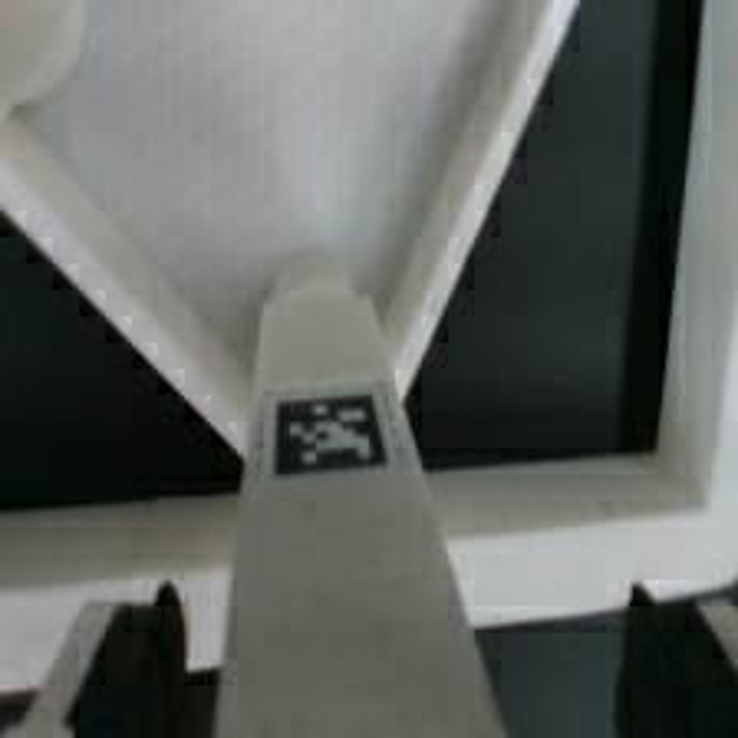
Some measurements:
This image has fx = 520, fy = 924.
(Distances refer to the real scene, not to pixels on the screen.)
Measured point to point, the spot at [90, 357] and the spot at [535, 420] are 16.6cm apart.
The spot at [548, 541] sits 19.0cm from the camera.
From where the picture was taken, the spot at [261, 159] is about 17.3cm away.
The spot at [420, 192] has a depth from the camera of 18.4cm.
